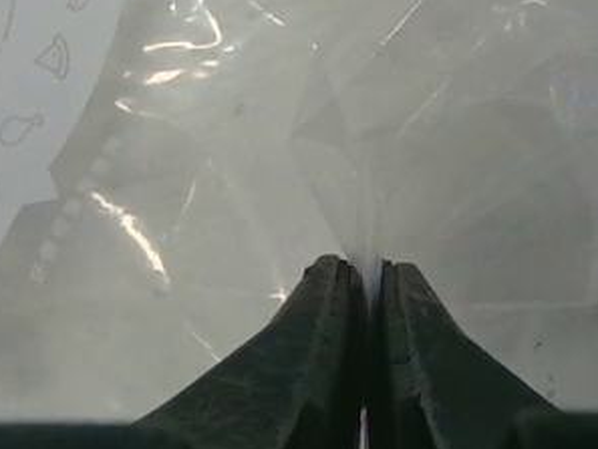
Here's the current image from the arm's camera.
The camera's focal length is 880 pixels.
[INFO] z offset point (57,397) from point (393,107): 32 millimeters.
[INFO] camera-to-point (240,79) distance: 191 millimeters.
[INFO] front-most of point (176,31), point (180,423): Point (180,423).
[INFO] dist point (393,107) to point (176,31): 50 millimeters.
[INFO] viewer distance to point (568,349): 186 millimeters.
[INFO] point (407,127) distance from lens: 184 millimeters.
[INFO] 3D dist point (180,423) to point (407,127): 117 millimeters.
